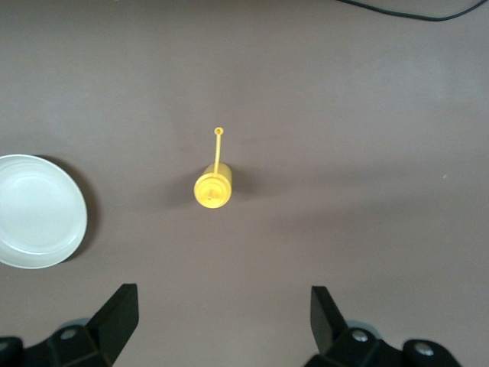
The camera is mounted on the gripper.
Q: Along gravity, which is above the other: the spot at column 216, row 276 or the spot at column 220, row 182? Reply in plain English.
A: It's the spot at column 220, row 182.
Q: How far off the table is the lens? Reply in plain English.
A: The camera is at 0.520 m.
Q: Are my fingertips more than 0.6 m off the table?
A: No.
